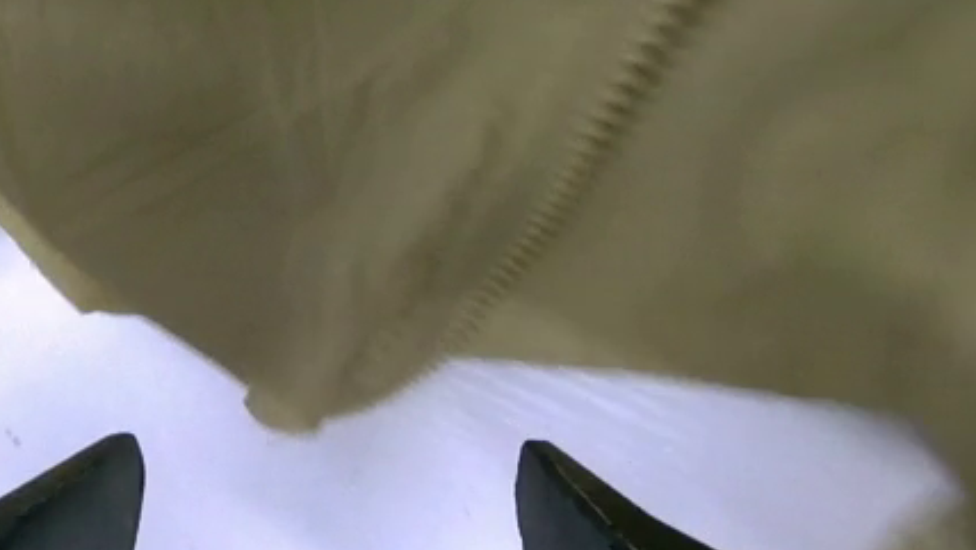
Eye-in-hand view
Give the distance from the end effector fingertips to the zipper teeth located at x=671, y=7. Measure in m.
0.088 m in a straight line.
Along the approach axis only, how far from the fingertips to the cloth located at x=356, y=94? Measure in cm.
About 5.9 cm along the axis.
